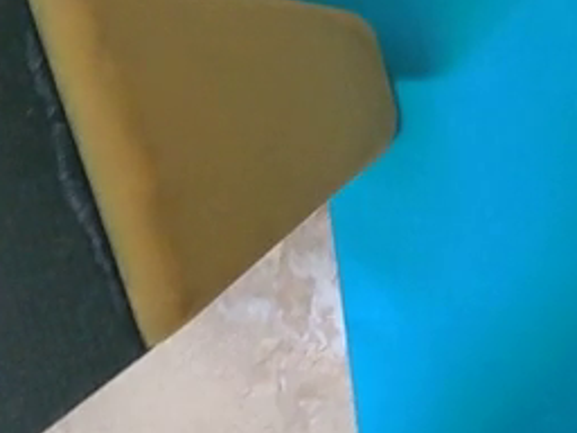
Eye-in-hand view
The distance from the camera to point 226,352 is 0.17 metres.
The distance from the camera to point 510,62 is 0.10 metres.
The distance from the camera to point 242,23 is 0.09 metres.
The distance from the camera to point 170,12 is 0.08 metres.
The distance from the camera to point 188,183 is 0.08 metres.
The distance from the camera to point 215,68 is 0.09 metres.
